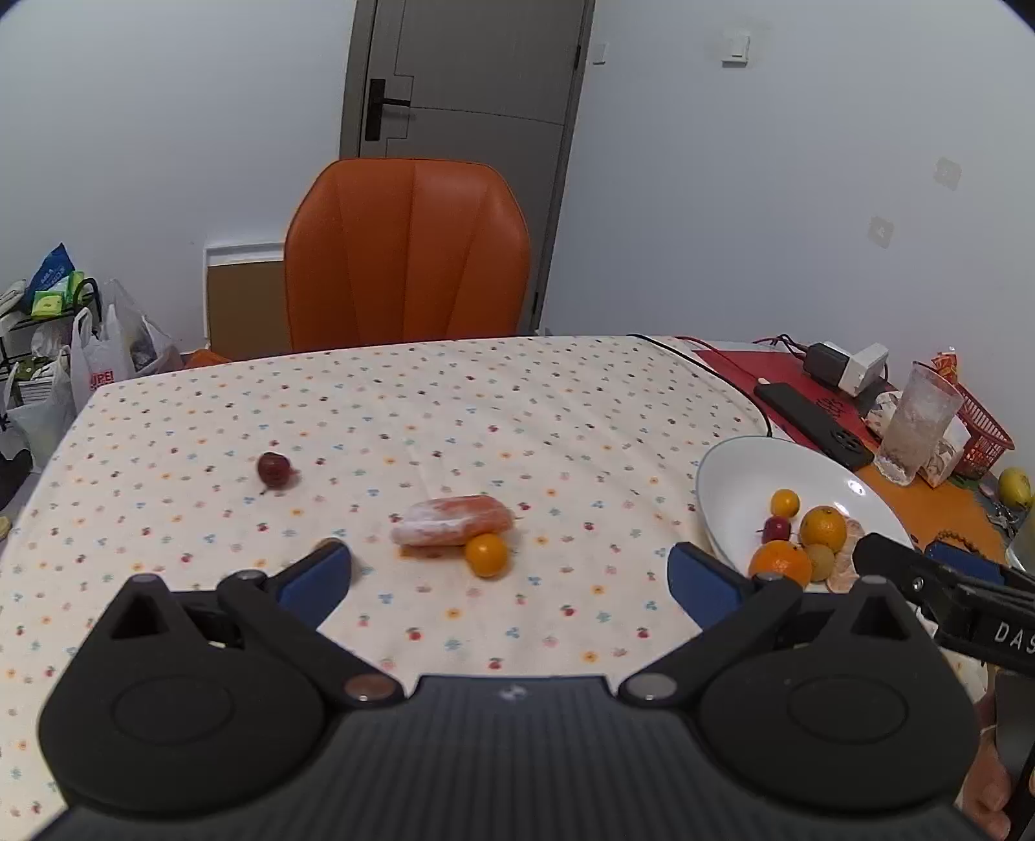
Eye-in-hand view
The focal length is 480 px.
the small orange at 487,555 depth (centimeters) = 26.8
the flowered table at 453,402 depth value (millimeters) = 418
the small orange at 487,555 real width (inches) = 1.0
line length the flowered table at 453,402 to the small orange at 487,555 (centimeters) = 18.2
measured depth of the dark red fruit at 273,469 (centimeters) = 29.8
